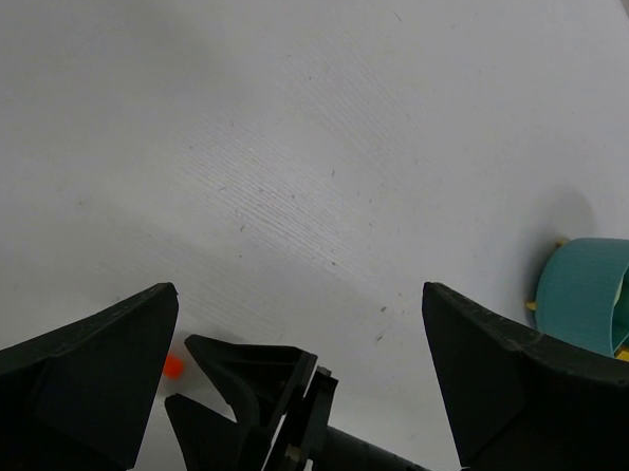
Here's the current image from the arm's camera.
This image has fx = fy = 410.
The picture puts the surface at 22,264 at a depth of 23.5 centimeters.
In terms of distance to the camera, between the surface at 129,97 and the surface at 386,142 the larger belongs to the surface at 386,142.
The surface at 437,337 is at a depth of 13.2 centimeters.
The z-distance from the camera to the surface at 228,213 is 29.4 centimeters.
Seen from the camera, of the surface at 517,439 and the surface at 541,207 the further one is the surface at 541,207.
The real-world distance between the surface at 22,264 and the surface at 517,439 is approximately 26.0 centimeters.
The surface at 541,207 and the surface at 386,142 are 24.2 centimeters apart.
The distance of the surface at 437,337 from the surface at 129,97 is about 23.1 centimeters.
